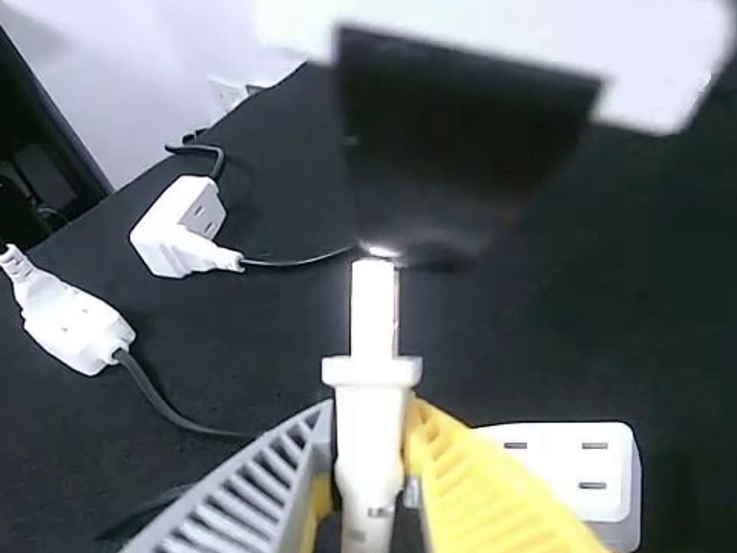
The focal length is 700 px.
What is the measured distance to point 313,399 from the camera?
0.264 metres

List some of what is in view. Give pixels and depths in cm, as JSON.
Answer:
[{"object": "white two-prong plug", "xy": [370, 400], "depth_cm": 11.8}, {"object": "white outlet socket", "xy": [590, 474], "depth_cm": 18.2}]

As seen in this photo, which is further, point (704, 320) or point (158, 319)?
point (158, 319)

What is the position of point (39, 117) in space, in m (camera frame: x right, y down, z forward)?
(-0.626, -0.302, 1.358)

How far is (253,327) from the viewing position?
0.304 meters

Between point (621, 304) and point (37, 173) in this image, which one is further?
point (37, 173)

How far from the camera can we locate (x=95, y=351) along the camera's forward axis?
1.008 feet

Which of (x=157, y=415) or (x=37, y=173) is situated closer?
(x=157, y=415)

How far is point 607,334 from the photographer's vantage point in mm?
242

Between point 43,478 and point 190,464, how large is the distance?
67 millimetres

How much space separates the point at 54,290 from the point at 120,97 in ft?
3.890

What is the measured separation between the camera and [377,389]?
0.390ft

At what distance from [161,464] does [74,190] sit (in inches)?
51.69

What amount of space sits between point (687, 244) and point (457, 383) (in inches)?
4.03

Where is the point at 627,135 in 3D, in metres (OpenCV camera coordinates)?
(0.119, -0.065, 0.321)

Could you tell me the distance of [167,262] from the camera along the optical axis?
0.337 meters

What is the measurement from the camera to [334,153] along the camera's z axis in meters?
0.383

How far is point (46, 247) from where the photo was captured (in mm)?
412
